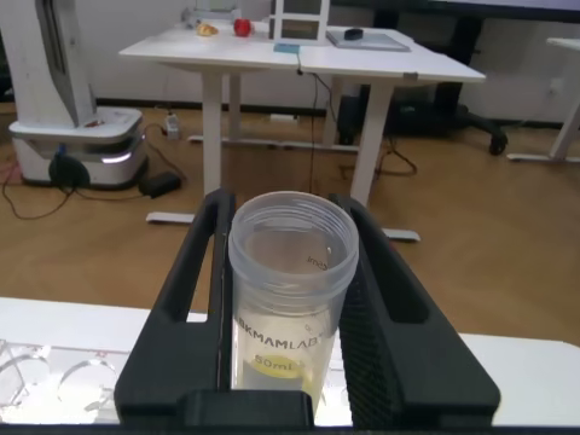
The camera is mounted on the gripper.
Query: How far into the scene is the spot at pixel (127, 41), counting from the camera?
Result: 2.81 meters.
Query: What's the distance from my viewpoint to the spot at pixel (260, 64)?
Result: 1.27 meters.
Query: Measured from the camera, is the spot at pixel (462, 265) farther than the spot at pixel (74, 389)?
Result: Yep.
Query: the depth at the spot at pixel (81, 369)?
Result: 0.21 meters.
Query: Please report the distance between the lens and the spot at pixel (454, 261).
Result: 1.67 meters.
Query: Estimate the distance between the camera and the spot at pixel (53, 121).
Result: 1.76 meters.
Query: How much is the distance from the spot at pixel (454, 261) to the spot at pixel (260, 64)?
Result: 1.10 meters.
